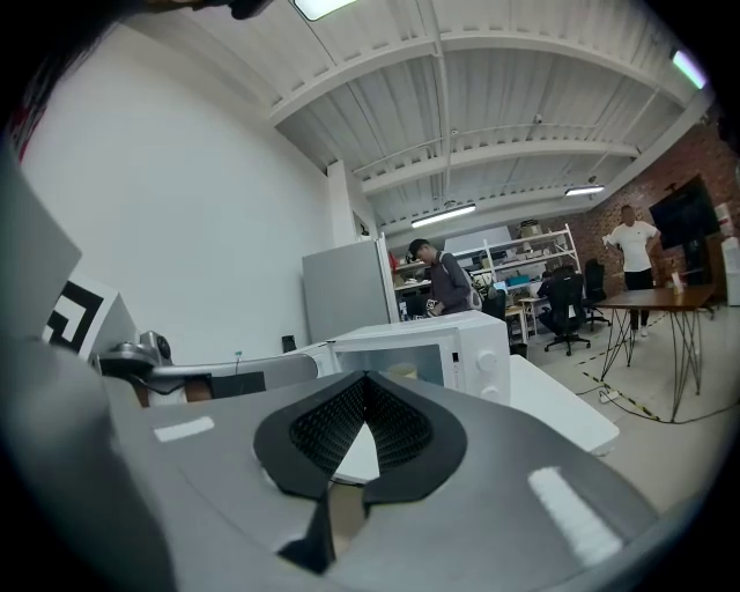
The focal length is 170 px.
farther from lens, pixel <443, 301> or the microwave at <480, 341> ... pixel <443, 301>
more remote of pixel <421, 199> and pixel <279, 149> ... pixel <421, 199>
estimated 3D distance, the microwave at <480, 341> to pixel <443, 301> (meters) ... 1.10
